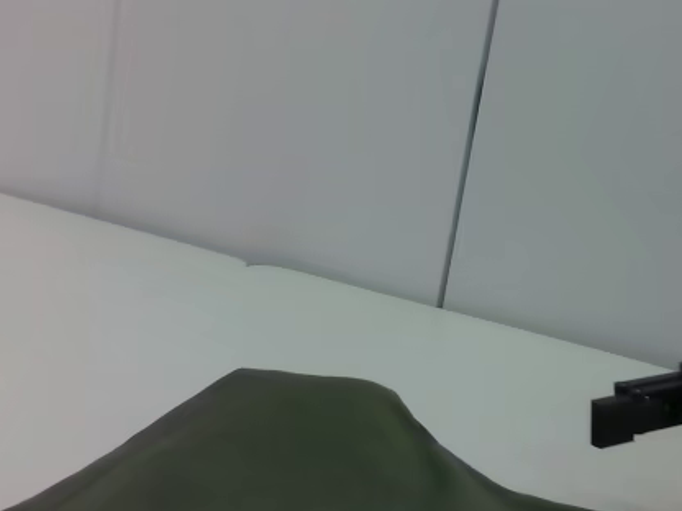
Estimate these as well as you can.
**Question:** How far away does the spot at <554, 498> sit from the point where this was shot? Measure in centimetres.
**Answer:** 50.8 centimetres

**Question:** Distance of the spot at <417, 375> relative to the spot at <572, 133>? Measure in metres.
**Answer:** 0.267 metres

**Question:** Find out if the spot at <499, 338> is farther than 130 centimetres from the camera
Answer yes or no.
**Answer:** no

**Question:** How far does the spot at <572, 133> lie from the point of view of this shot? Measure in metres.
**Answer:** 0.814 metres

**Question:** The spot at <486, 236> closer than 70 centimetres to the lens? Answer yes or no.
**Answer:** no

